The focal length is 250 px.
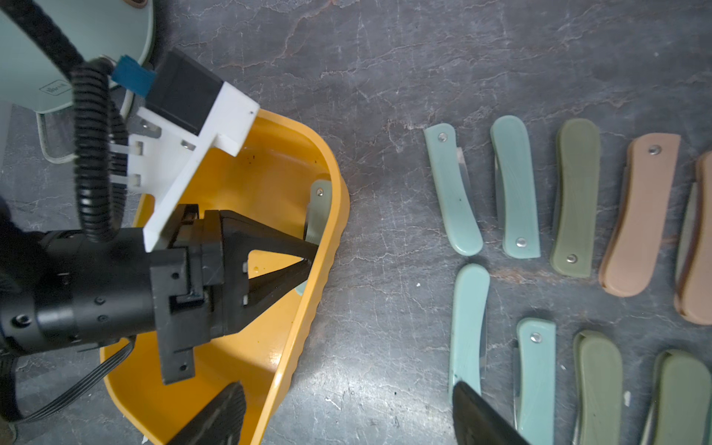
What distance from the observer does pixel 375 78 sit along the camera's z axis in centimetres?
23.1

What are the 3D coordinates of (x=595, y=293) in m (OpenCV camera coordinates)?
(0.171, 0.046, 0.173)

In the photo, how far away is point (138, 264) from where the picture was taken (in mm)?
130

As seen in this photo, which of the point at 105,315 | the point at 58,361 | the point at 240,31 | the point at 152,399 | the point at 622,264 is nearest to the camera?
the point at 105,315

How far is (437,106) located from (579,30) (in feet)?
0.355

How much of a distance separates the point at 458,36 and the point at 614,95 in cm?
11.9

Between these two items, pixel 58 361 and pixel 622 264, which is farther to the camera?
pixel 58 361

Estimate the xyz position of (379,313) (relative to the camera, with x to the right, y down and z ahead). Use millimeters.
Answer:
(26, 74, 217)

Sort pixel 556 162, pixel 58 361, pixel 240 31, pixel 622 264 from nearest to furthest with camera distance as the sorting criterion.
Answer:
pixel 622 264, pixel 556 162, pixel 240 31, pixel 58 361

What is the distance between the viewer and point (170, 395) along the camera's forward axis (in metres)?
0.223

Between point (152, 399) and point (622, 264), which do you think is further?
point (152, 399)

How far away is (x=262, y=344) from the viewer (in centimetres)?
24.7

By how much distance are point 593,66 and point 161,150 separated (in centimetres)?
29.0

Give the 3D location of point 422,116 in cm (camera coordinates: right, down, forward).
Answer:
(6.3, -8.4, 21.5)

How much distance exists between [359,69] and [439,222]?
15.3 cm

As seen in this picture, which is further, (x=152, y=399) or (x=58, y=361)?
(x=58, y=361)

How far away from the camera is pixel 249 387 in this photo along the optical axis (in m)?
0.234

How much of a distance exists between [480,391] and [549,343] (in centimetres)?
6.1

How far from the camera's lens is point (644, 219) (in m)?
0.159

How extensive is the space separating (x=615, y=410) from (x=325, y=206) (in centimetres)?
24.1

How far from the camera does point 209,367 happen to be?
0.819 feet

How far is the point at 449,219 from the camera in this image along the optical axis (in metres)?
0.195

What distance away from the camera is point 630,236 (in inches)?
6.34
